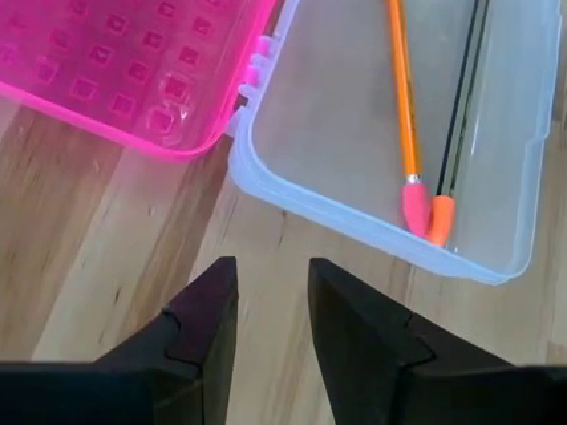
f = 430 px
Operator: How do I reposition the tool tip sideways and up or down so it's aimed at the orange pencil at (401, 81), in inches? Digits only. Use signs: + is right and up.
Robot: (2.8, 1.6)
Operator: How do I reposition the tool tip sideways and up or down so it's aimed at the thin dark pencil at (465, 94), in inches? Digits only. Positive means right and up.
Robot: (4.4, 1.3)
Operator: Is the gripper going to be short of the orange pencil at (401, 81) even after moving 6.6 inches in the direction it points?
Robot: No
